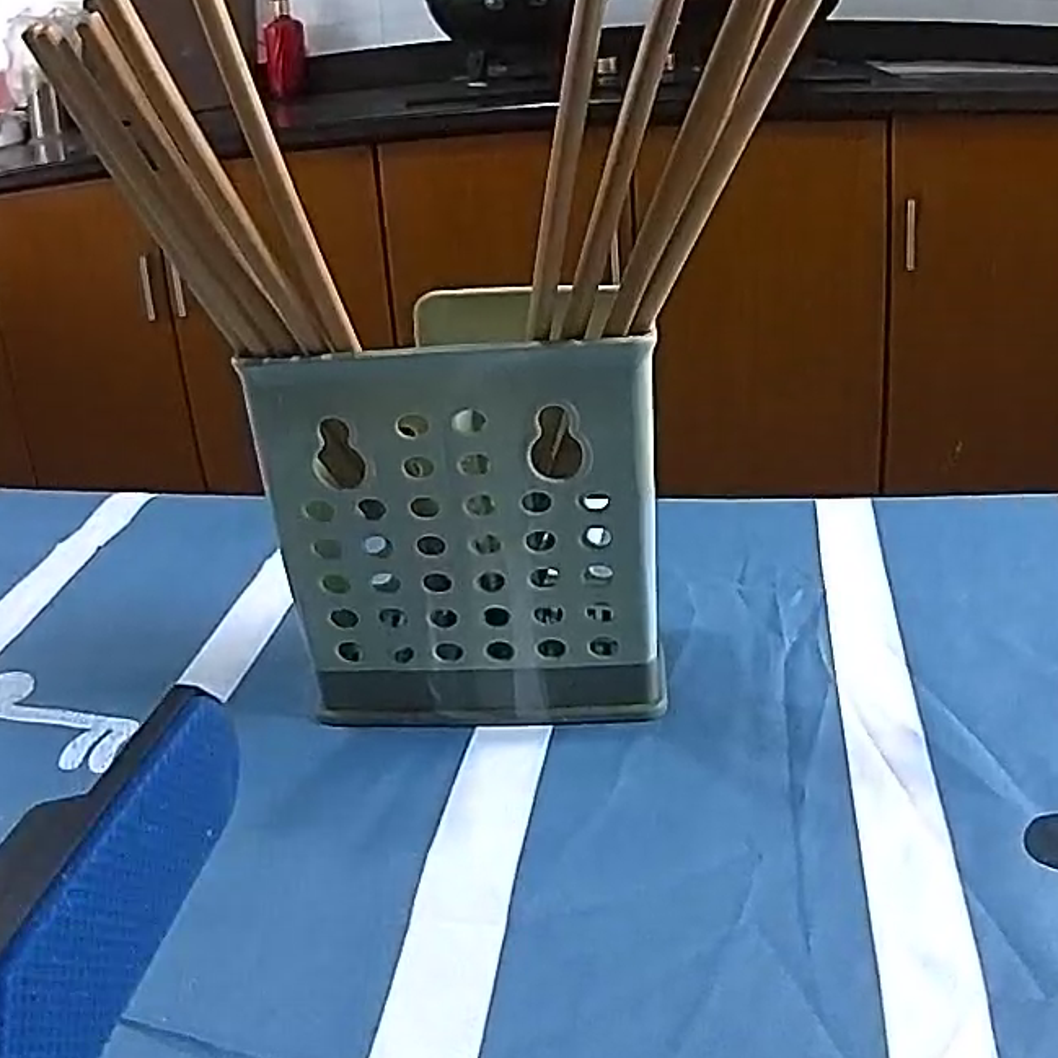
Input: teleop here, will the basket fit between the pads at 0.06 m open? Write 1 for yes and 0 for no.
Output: 0
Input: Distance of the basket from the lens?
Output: About 0.314 m
